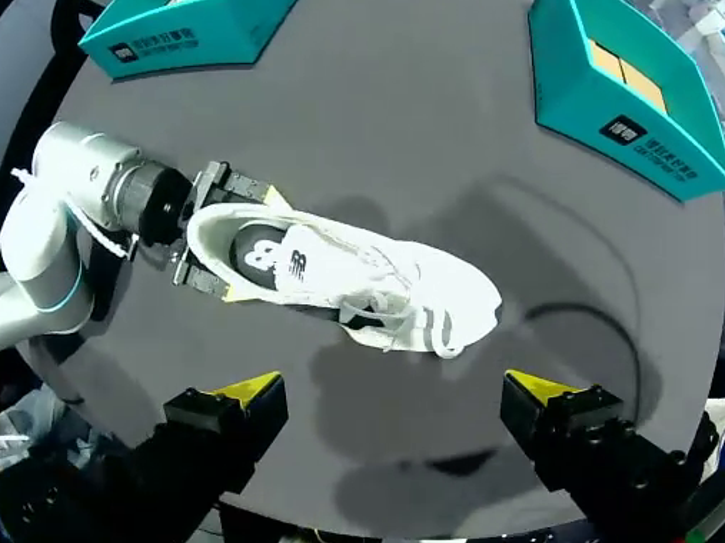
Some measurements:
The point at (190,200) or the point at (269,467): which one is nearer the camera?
the point at (190,200)
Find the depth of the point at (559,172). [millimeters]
322 millimetres
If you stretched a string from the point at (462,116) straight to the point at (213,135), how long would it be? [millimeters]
324 millimetres
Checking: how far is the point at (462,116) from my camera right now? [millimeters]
331 millimetres
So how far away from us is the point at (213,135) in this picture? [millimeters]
339 millimetres
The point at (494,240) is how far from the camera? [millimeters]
320 millimetres
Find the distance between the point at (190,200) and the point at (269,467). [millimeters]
320 millimetres
